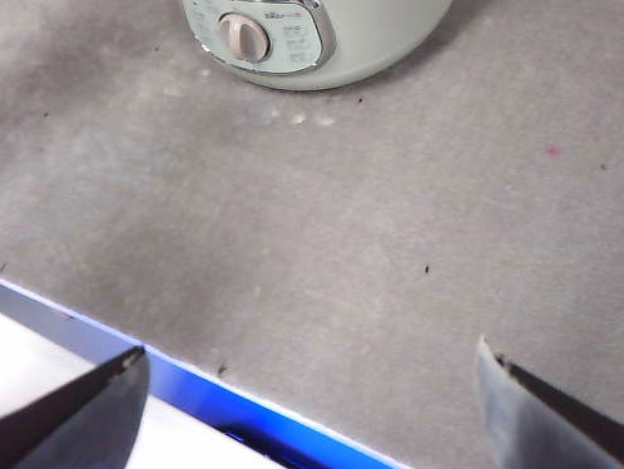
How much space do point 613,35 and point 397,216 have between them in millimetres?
232

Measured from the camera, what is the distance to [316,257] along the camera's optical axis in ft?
1.388

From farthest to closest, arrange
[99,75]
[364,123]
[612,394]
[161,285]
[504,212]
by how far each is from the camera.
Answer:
[99,75]
[364,123]
[161,285]
[504,212]
[612,394]

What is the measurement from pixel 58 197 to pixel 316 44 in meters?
0.259

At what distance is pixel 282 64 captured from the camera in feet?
1.420

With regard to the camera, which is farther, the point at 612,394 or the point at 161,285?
the point at 161,285

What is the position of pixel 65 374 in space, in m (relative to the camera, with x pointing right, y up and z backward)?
(-0.183, -0.104, -0.424)

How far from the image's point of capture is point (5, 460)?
7.9cm

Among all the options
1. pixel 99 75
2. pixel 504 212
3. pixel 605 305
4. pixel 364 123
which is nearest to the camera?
pixel 605 305

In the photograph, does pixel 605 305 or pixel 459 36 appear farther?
pixel 459 36

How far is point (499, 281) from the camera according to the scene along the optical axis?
1.269 ft

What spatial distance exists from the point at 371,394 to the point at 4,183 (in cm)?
37.7

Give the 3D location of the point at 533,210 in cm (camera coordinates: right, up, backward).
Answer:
(15.9, 1.8, -40.5)

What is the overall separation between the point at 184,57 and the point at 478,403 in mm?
401

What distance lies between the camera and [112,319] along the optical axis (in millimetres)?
432

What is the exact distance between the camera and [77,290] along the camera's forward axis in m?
0.450

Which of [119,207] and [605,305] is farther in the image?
[119,207]

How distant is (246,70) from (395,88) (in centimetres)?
12.5

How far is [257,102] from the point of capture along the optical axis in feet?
1.648

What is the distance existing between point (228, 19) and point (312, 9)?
0.062 m

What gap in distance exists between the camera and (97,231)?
47.2 cm

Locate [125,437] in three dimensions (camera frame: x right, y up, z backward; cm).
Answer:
(-3.8, -4.1, -11.6)

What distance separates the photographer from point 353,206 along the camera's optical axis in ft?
1.432
